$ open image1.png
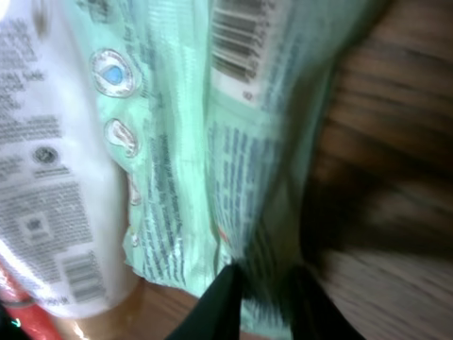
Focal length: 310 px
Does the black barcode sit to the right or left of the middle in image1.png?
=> left
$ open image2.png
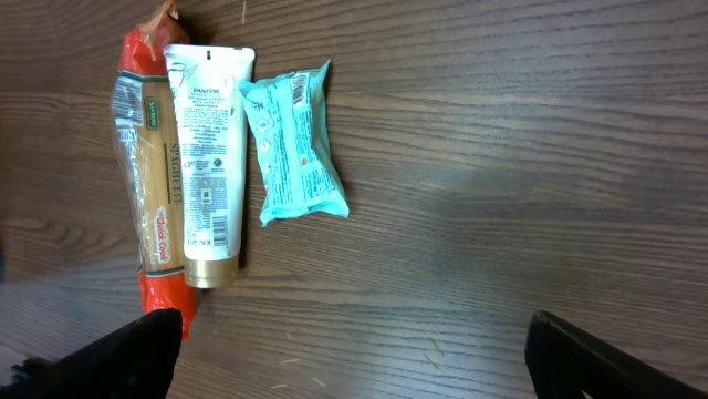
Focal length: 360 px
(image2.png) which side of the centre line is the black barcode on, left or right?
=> left
